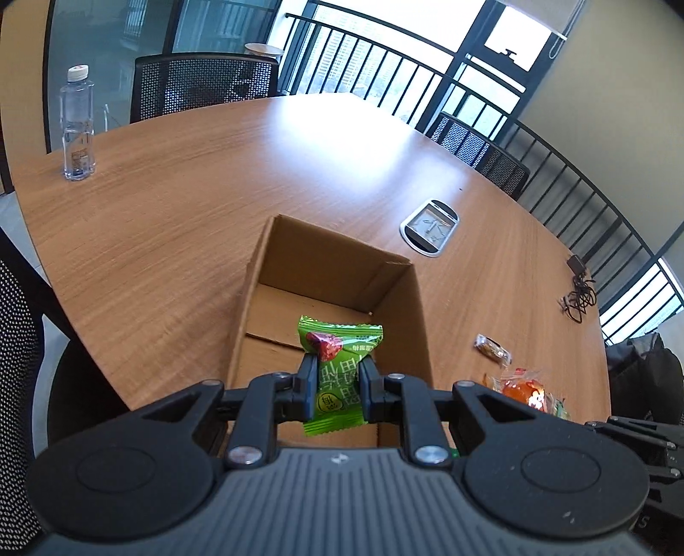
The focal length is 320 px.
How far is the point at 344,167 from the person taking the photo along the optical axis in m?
0.651

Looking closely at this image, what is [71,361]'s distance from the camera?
0.441 m

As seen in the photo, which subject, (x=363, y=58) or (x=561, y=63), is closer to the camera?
(x=561, y=63)

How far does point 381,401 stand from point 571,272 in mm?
1044

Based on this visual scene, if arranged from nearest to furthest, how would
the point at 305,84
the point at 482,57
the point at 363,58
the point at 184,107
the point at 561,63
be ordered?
1. the point at 184,107
2. the point at 561,63
3. the point at 482,57
4. the point at 363,58
5. the point at 305,84

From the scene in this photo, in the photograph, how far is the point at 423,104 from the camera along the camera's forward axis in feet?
5.797

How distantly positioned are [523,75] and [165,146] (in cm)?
203.4

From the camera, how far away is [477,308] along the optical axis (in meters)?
0.507

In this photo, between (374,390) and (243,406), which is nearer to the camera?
(243,406)

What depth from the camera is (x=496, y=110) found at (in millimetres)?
1504

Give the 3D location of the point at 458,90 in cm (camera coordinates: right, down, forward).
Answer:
(74.0, -121.3, 160.4)

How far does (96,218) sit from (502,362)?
61.8cm

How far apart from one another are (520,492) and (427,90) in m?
2.167

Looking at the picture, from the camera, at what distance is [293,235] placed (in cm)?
31.1

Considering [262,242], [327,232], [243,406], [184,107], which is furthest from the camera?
[184,107]

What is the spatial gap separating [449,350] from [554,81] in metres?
1.917

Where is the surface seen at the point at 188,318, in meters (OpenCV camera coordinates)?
(-0.157, 0.033, 0.306)

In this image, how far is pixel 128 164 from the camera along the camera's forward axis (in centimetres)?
42.0

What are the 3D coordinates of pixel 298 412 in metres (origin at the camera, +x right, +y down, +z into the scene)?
(-0.014, 0.043, 0.103)

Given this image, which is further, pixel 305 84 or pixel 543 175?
pixel 305 84

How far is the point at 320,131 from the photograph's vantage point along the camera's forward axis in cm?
74.1

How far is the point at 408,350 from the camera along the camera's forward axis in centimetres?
29.2

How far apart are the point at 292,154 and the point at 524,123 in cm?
166.7
